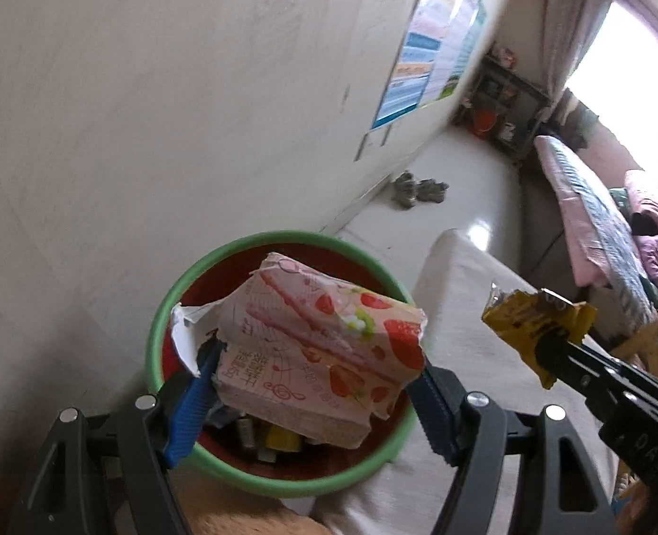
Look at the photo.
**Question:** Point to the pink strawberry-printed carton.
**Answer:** (315, 349)

